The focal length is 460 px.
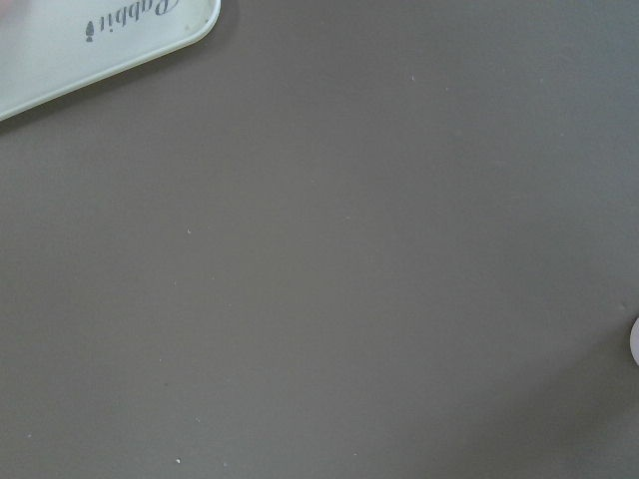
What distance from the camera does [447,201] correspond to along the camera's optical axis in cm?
35.1

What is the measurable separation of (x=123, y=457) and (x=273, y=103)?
30.6 centimetres

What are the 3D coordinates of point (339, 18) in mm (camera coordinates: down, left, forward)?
(-174, -15, 360)

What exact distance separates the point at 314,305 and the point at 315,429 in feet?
0.311

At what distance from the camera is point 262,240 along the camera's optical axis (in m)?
0.363

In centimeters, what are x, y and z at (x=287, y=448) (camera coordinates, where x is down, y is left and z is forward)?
(15.9, 2.5, 35.8)

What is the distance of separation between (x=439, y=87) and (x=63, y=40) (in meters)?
0.304

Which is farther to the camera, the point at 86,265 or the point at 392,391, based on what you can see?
the point at 86,265

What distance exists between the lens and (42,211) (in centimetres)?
37.9

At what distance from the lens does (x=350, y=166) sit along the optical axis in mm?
358

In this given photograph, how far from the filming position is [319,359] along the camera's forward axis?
1.172 feet

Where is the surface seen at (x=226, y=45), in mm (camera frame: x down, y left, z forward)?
(-156, 74, 368)

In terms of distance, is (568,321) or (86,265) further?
(86,265)

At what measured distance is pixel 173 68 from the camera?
1.218ft

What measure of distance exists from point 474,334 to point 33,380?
13.91 inches

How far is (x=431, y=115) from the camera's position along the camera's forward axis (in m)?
0.353

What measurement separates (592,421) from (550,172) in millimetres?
186

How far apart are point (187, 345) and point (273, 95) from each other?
8.20 inches

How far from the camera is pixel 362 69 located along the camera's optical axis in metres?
0.358

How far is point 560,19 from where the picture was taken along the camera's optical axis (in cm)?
34.6

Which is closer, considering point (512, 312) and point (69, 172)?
point (512, 312)
